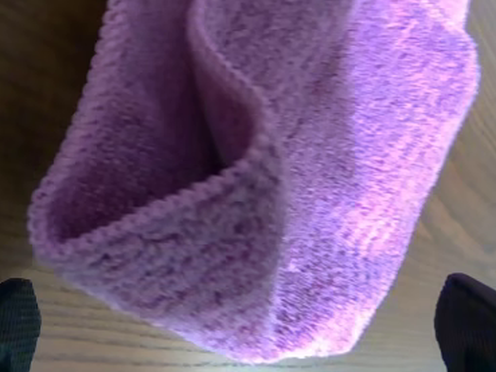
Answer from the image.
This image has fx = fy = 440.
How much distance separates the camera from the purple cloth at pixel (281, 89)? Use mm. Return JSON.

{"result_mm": 121}

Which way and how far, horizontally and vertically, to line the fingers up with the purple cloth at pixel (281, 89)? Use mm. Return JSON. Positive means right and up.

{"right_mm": 15, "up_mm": 32}

